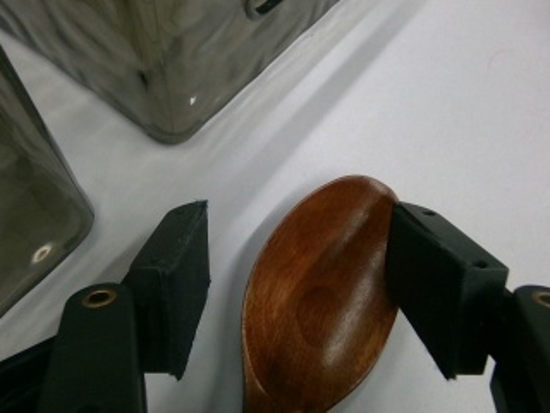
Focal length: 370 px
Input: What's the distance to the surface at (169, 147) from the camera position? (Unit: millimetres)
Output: 130
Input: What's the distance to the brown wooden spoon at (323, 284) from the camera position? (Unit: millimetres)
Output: 90
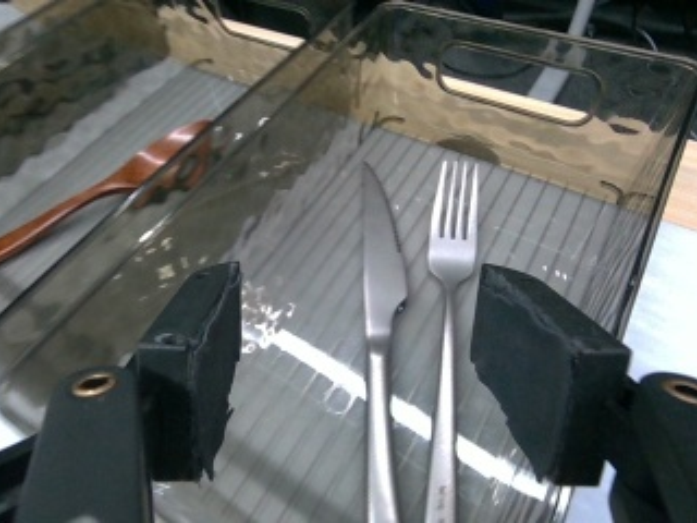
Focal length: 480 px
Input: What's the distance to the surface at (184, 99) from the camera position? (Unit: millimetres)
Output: 332
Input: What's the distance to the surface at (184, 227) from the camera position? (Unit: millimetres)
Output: 202
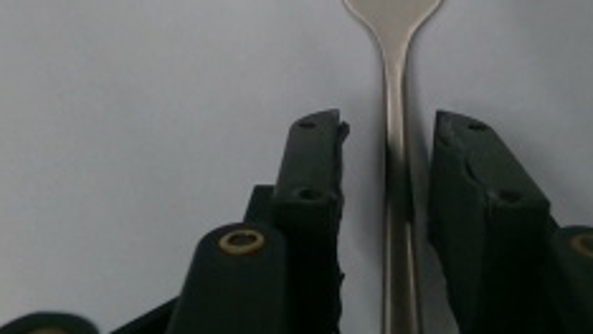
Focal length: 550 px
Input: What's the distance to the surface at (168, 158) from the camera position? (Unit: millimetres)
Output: 124
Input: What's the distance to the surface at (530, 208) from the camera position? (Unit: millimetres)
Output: 67
